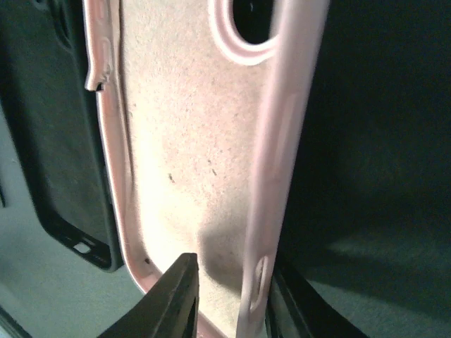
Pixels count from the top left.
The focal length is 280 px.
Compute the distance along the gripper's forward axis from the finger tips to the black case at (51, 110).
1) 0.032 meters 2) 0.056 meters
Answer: 2) 0.056 meters
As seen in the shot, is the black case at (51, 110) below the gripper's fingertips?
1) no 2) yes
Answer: 1) no
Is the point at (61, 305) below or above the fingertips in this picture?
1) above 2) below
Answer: 2) below
